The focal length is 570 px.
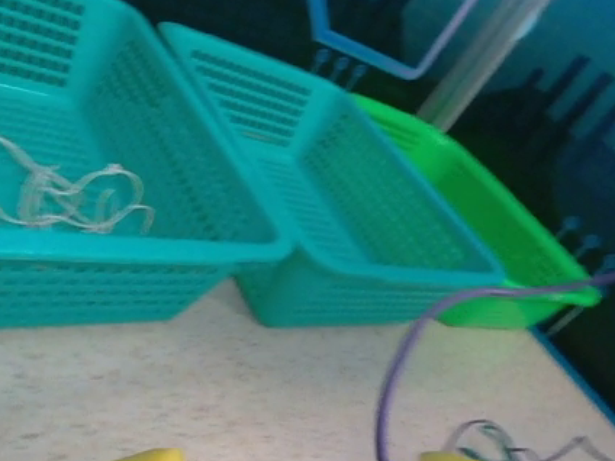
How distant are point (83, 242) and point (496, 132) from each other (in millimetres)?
737

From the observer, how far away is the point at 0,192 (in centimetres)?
40.3

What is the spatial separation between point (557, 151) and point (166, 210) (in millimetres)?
591

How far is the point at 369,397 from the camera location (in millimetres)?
460

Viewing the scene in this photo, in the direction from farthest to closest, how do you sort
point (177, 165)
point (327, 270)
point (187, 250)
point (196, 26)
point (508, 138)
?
point (508, 138) → point (196, 26) → point (177, 165) → point (327, 270) → point (187, 250)

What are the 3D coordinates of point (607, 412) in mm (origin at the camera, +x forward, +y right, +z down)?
(709, 382, 232)

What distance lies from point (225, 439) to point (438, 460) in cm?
29.2

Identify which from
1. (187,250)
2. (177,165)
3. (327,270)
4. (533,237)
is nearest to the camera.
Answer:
(187,250)

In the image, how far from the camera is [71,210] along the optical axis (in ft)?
1.389

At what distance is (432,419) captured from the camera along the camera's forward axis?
0.485m

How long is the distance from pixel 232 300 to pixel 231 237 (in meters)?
0.087

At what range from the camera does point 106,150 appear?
50.6cm

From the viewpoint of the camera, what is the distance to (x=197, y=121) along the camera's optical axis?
0.442m

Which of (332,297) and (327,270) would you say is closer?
(327,270)

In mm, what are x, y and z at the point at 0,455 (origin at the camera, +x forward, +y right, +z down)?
(267, -152, 112)

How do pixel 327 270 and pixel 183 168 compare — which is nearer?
pixel 327 270

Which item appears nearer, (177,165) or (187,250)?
(187,250)

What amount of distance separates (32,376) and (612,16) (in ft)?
2.644

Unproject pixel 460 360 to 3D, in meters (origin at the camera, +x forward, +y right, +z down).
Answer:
(0.591, 0.161, 0.137)

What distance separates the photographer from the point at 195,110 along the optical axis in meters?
0.447

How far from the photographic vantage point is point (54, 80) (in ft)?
1.751

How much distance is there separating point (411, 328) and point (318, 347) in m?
0.141

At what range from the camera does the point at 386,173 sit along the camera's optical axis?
2.115 ft
